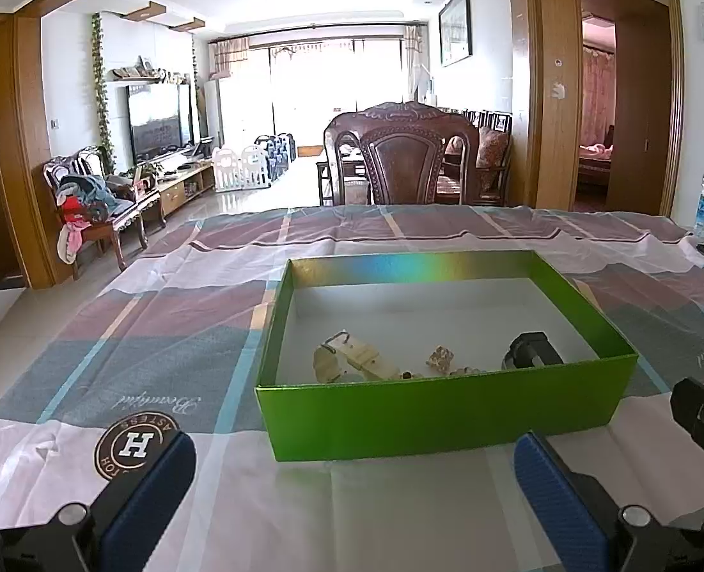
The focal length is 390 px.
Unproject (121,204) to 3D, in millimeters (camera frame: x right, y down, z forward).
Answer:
(-1853, -697, 2754)

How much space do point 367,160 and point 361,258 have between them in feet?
2.540

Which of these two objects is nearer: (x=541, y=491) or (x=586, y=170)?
(x=541, y=491)

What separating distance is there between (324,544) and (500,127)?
117.68 inches

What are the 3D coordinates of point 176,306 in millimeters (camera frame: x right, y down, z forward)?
(-231, 24, 481)

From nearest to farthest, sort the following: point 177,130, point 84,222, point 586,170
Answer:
point 84,222
point 586,170
point 177,130

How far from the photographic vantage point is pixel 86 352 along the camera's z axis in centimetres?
39.1

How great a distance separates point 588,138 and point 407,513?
6.428m

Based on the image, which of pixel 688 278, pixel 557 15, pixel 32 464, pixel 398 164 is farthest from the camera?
pixel 557 15

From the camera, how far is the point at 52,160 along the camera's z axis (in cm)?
235.5

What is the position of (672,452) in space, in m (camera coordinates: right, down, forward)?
(0.270, 0.131, 0.224)

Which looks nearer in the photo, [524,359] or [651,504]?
[651,504]

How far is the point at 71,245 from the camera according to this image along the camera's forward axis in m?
2.427

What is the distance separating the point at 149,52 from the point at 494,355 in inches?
198.81

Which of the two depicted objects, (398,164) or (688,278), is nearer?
(688,278)

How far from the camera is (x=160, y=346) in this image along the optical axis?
40.2 cm

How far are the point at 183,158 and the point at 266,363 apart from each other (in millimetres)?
4979

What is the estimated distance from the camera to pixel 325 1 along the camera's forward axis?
409.3 centimetres

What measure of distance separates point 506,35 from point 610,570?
10.526 feet

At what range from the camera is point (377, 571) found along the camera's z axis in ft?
0.599

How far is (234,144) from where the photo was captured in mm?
5183

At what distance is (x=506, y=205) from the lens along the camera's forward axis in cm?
261.2

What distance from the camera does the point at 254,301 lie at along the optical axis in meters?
0.484
